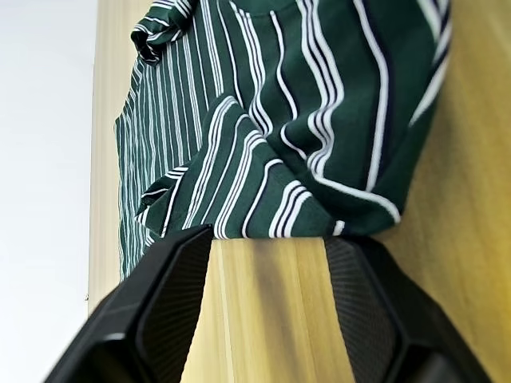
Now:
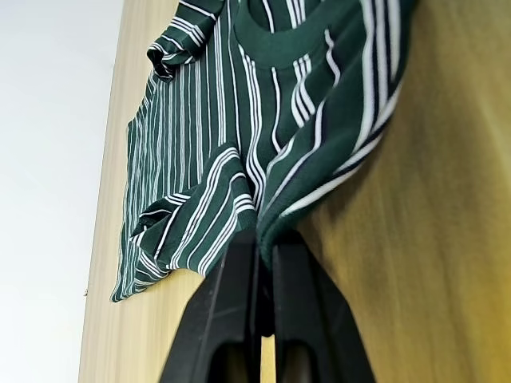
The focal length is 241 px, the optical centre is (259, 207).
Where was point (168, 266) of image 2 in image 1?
hidden
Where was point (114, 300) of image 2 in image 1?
hidden
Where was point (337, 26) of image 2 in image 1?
out of view
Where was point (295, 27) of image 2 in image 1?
out of view
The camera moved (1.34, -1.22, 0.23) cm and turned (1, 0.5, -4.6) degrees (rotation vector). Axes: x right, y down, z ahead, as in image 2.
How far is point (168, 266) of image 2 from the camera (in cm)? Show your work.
Match in image 1: hidden, so can't triangulate
Depth by eye ≈ 20.8 cm
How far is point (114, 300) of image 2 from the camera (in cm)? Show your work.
Match in image 1: hidden, so can't triangulate
Depth by eye ≈ 35.7 cm
